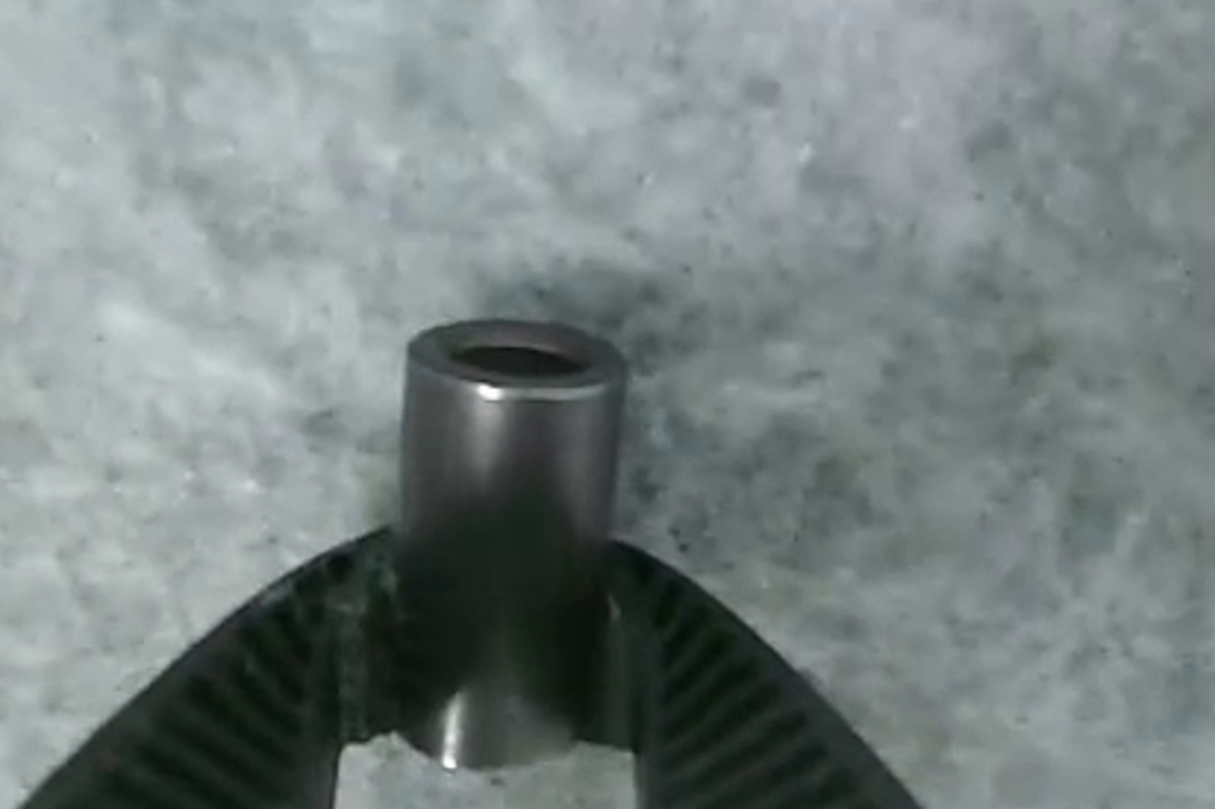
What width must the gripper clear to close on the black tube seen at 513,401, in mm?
18

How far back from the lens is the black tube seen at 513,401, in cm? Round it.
10

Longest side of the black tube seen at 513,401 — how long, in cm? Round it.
4

